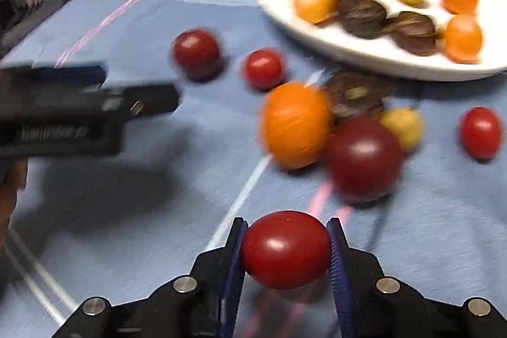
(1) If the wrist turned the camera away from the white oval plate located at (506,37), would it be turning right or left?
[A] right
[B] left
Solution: B
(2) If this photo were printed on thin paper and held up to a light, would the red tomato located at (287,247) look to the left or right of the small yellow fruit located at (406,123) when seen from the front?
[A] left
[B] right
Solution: A
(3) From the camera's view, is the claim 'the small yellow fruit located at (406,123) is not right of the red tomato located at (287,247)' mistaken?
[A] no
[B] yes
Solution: B
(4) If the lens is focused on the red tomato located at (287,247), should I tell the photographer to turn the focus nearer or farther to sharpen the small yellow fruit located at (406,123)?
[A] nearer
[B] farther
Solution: B
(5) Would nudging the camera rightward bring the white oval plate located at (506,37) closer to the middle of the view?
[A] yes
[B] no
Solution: A
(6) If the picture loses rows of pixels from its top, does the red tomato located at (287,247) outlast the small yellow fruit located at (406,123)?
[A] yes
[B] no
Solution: A
